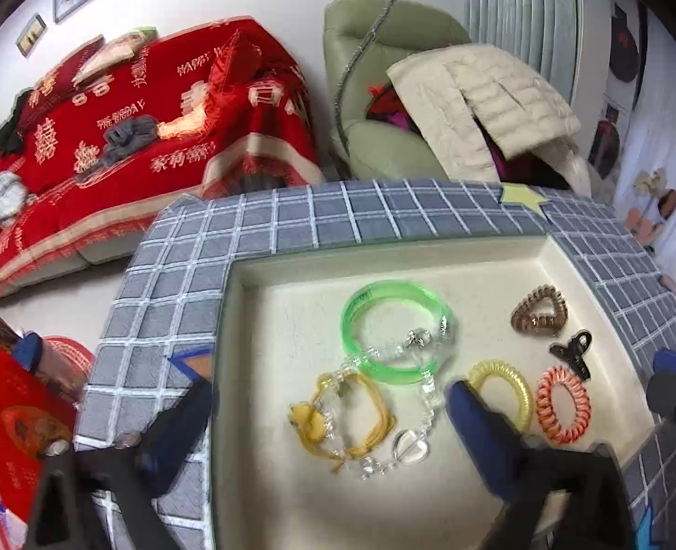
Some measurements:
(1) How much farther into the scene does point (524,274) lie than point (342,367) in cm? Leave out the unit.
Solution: 6.7
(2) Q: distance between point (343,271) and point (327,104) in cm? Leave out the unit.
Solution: 142.8
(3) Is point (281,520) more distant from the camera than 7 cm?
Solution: Yes
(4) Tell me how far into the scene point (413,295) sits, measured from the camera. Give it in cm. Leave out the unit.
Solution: 20.2
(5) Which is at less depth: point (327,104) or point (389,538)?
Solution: point (389,538)
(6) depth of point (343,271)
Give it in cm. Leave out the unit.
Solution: 22.0
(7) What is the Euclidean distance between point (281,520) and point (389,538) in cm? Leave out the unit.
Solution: 5.8
